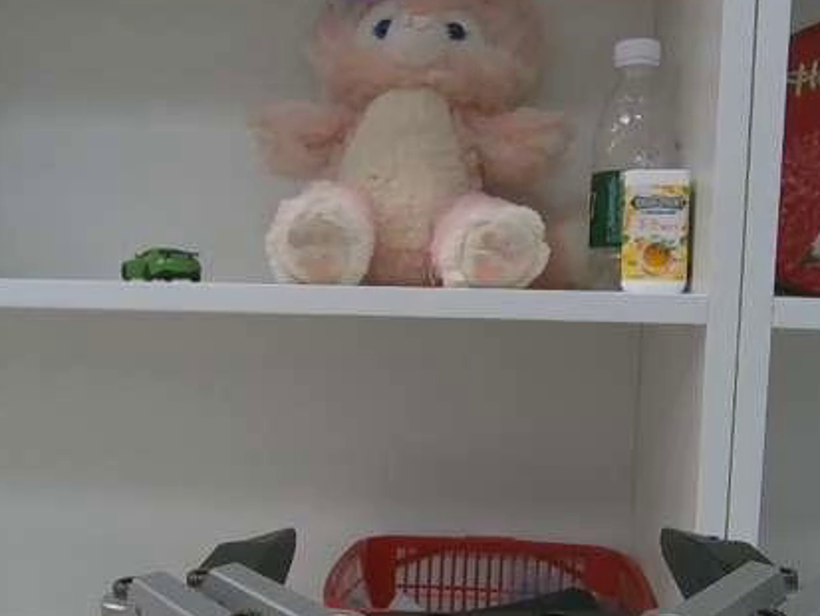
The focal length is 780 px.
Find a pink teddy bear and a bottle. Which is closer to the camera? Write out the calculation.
Pink teddy bear: pixel (421, 130), depth ≈ 58.8 cm
Bottle: pixel (656, 209), depth ≈ 50.4 cm
Depths: 50.4 < 58.8
Closer to the camera: bottle
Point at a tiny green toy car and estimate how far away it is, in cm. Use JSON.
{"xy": [155, 263], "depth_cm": 54.8}
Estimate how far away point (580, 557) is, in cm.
71.3
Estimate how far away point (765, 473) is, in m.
0.708
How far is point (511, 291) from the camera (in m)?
0.473
